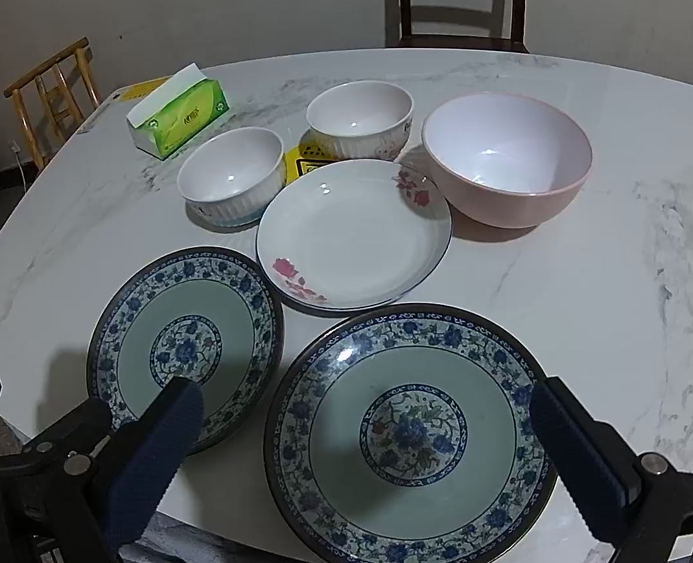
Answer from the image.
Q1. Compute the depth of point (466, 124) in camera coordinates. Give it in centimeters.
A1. ~35.0cm

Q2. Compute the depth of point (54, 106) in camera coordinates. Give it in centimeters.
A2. ~118.0cm

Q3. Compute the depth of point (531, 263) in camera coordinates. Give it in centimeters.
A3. ~32.1cm

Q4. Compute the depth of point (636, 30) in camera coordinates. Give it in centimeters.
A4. ~82.4cm

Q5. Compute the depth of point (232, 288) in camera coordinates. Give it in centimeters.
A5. ~34.4cm

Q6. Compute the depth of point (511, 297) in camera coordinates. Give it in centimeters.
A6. ~30.7cm

